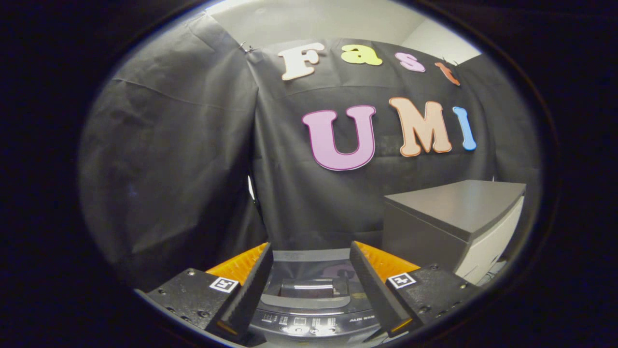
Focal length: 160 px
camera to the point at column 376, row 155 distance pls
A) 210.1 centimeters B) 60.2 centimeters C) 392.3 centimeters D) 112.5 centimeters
B
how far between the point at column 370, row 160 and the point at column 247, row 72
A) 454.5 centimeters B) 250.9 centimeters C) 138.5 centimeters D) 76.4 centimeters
D
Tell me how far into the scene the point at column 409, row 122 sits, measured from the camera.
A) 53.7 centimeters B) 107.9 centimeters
A
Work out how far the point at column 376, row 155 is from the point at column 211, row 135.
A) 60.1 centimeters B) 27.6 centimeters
A
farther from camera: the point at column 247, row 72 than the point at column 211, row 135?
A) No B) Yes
B
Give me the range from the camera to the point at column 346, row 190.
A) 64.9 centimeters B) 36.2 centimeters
A
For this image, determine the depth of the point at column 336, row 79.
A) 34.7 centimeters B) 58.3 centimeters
B
